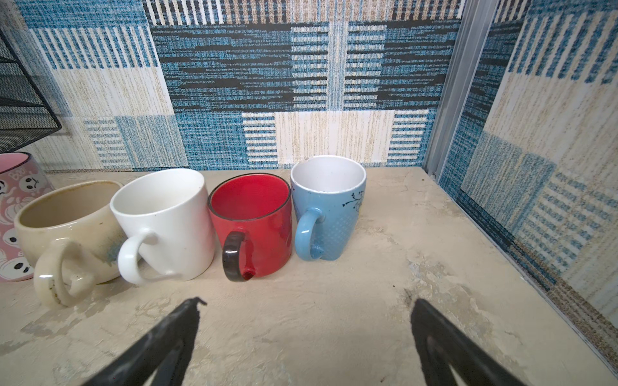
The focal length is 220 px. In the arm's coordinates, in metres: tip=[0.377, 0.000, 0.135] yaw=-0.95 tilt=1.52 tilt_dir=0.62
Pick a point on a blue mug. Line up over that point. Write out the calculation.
Blue mug: pixel (329, 179)
Spot straight below the gripper: below the image
Offset right in the image ≈ 0.032 m
Offset up in the image ≈ 0.186 m
Image right, in the arm's axes = (cos(yaw), sin(yaw)) = (cos(-0.95), sin(-0.95)) = (0.582, -0.813)
Image up, in the arm's axes = (-sin(yaw), cos(yaw)) = (0.813, 0.582)
Move = offset right × image right + offset up × image up = 0.032 × (0.582, -0.813) + 0.186 × (0.813, 0.582) = (0.170, 0.082) m
Goal = tip + move = (0.377, 0.000) + (0.170, 0.082) = (0.547, 0.082) m
Distance to move = √(0.170² + 0.082²) = 0.189 m
Lined up before the move (within 0.02 m)? 0.189 ≥ 0.02, so no
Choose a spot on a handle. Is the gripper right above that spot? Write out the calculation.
Handle: pixel (56, 298)
Spot straight below the gripper: below the image
Offset right in the image ≈ -0.202 m
Offset up in the image ≈ 0.057 m
Image right, in the arm's axes = (cos(yaw), sin(yaw)) = (cos(-0.95), sin(-0.95)) = (0.582, -0.813)
Image up, in the arm's axes = (-sin(yaw), cos(yaw)) = (0.813, 0.582)
Move = offset right × image right + offset up × image up = -0.202 × (0.582, -0.813) + 0.057 × (0.813, 0.582) = (-0.071, 0.197) m
Goal = tip + move = (0.377, 0.000) + (-0.071, 0.197) = (0.306, 0.197) m
Distance to move = √((-0.071)² + 0.197²) = 0.209 m
Lined up (within 0.02 m)? 0.209 ≥ 0.02, so no
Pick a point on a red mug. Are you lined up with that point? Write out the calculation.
Red mug: pixel (249, 201)
Spot straight below the gripper: below the image
Offset right in the image ≈ -0.071 m
Offset up in the image ≈ 0.183 m
Image right, in the arm's axes = (cos(yaw), sin(yaw)) = (cos(-0.95), sin(-0.95)) = (0.582, -0.813)
Image up, in the arm's axes = (-sin(yaw), cos(yaw)) = (0.813, 0.582)
Move = offset right × image right + offset up × image up = -0.071 × (0.582, -0.813) + 0.183 × (0.813, 0.582) = (0.107, 0.164) m
Goal = tip + move = (0.377, 0.000) + (0.107, 0.164) = (0.484, 0.164) m
Distance to move = √(0.107² + 0.164²) = 0.196 m
Lined up (within 0.02 m)? 0.196 ≥ 0.02, so no
